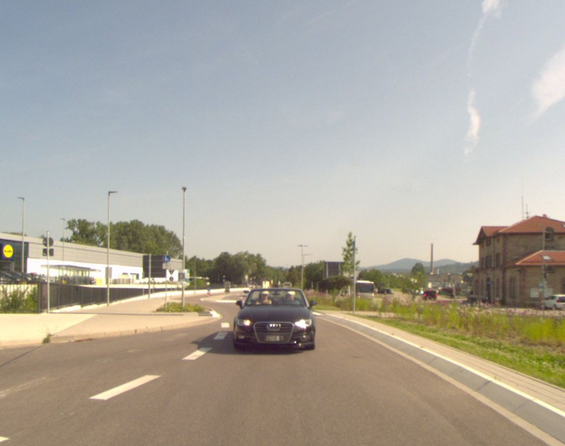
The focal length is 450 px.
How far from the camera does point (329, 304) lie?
26884 mm

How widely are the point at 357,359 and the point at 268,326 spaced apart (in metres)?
2.03

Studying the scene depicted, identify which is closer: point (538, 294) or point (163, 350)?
point (163, 350)

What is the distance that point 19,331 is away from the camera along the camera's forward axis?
12.9 meters

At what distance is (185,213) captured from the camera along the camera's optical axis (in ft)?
77.2

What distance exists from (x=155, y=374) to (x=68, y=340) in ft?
15.3

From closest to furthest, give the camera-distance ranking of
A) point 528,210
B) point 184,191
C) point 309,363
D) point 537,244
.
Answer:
1. point 309,363
2. point 184,191
3. point 537,244
4. point 528,210

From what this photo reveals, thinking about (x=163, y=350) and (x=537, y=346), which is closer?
(x=163, y=350)

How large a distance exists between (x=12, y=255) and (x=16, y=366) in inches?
2374

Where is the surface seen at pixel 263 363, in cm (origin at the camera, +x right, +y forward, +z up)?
(-39, 879, -282)

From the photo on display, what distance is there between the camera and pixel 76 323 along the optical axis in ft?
50.2

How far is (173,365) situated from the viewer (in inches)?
334

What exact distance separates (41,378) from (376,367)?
6.05 meters

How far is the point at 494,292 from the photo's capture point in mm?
58191

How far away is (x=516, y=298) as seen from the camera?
5010cm

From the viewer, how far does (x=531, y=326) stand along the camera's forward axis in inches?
490

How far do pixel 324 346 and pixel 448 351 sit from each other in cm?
295

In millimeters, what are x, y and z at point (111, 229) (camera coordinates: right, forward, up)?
(-12068, 31479, -528)

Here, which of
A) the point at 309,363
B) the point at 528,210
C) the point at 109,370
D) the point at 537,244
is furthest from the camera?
the point at 528,210

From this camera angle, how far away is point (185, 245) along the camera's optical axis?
23.5 meters

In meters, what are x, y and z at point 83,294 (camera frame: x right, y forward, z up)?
(-11.26, 24.85, -4.06)

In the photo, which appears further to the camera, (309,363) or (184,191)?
(184,191)

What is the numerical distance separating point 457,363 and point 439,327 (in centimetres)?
885
